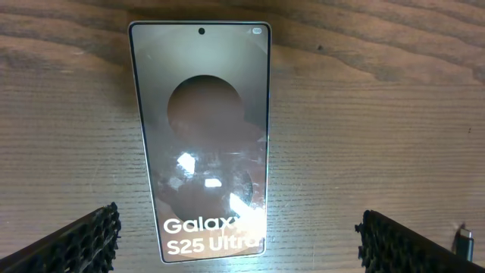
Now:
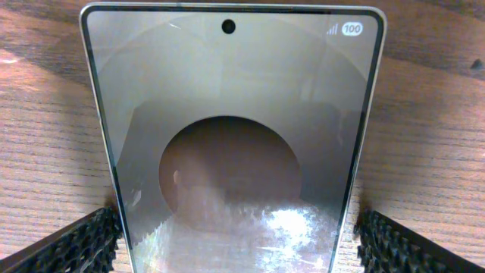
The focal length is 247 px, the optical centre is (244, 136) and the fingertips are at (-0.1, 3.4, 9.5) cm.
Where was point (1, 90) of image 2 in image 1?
[71, 70]
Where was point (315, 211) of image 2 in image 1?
[253, 127]
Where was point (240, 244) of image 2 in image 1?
[214, 153]
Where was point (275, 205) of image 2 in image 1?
[232, 125]
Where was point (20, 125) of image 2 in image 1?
[80, 92]
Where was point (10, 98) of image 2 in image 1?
[75, 75]
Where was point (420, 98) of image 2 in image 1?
[298, 65]
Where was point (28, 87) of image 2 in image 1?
[88, 68]
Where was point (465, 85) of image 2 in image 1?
[317, 58]
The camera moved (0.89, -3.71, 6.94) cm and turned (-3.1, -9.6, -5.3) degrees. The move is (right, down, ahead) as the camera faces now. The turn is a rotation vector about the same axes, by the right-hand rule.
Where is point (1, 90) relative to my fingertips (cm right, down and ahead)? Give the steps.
In image 1: (71, 70)
Lens distortion: small
With the camera's turn undone = (71, 70) rotated by (3.1, 9.6, 5.3) degrees = (131, 50)
Shift in x = 131 - 1 = 130 px
Pixels from centre = 131 - 244 = -113 px
Depth = (focal length × move right - pixels from centre × move ahead) / shift = (247 × 0.89 - (-113) × 6.94) / 130 = (219.83 - (-784.22)) / 130 = 1004.05 / 130 = 7.7 cm
Right of the camera = (x - centre x) × depth / focal length = (1 - 244) × 7.7 / 247 = -7.6 cm
Down from the camera = (y - centre y) × depth / focal length = (90 - 136) × 7.7 / 247 = -1.4 cm
Offset = (right, down, depth) - fingertips = (-7.6, -1.4, 7.7) - (-0.1, 3.4, 9.5) = (-7.5, -4.8, -1.8) cm
Between the fingers? no
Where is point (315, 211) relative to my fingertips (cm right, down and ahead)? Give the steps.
In image 1: (253, 127)
Lens distortion: small
With the camera's turn undone = (253, 127) rotated by (3.1, 9.6, 5.3) degrees = (297, 116)
Shift in y = 116 - 211 = -95 px
Pixels from centre = 116 - 136 = -20 px
Depth = (focal length × move down - pixels from centre × move ahead) / shift = (247 × (-3.71) - (-20) × 6.94) / (-95) = (-916.37 - (-138.8)) / (-95) = -777.57 / (-95) = 8.2 cm
Right of the camera = (x - centre x) × depth / focal length = (315 - 244) × 8.2 / 247 = 2.4 cm
Down from the camera = (y - centre y) × depth / focal length = (211 - 136) × 8.2 / 247 = 2.5 cm
Offset = (right, down, depth) - fingertips = (2.4, 2.5, 8.2) - (-0.1, 3.4, 9.5) = (2.5, -0.9, -1.3) cm
Between the fingers? maybe
